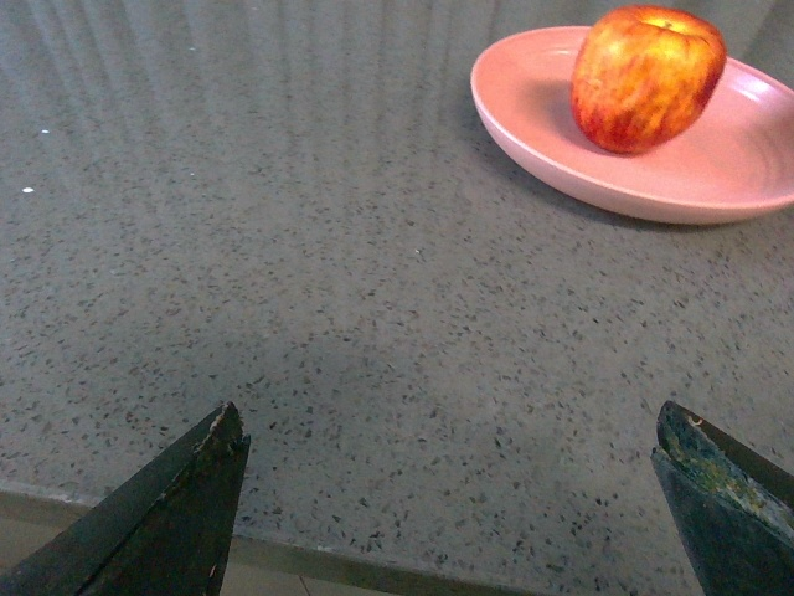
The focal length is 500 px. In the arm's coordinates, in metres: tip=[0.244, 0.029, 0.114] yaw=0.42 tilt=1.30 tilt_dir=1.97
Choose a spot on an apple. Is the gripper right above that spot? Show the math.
Apple: pixel (649, 65)
Going straight down, the gripper lands at: (412, 521)
Gap right in the picture: about 0.108 m
Gap up in the picture: about 0.183 m
Picture right, in the arm's axes = (cos(yaw), sin(yaw)) = (cos(0.42), sin(0.42)) = (0.913, 0.408)
Picture up, in the arm's axes = (-sin(yaw), cos(yaw)) = (-0.408, 0.913)
Move = gap right * picture right + gap up * picture up = 0.108 * (0.913, 0.408) + 0.183 * (-0.408, 0.913) = (0.024, 0.211) m
New position = tip + move = (0.244, 0.029) + (0.024, 0.211) = (0.268, 0.240) m
Distance to move = sqrt(0.024^2 + 0.211^2) = 0.212 m
Lined up (within 0.02 m)? 0.212 >= 0.02, so no
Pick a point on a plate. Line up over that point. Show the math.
Plate: pixel (726, 170)
Going straight down, the gripper lands at: (412, 521)
Gap right in the picture: about 0.176 m
Gap up in the picture: about 0.185 m
Picture right, in the arm's axes = (cos(yaw), sin(yaw)) = (cos(0.42), sin(0.42)) = (0.913, 0.408)
Picture up, in the arm's axes = (-sin(yaw), cos(yaw)) = (-0.408, 0.913)
Move = gap right * picture right + gap up * picture up = 0.176 * (0.913, 0.408) + 0.185 * (-0.408, 0.913) = (0.085, 0.241) m
New position = tip + move = (0.244, 0.029) + (0.085, 0.241) = (0.329, 0.270) m
Distance to move = sqrt(0.085^2 + 0.241^2) = 0.256 m
Already lined up (within 0.02 m)? 0.256 >= 0.02, so no
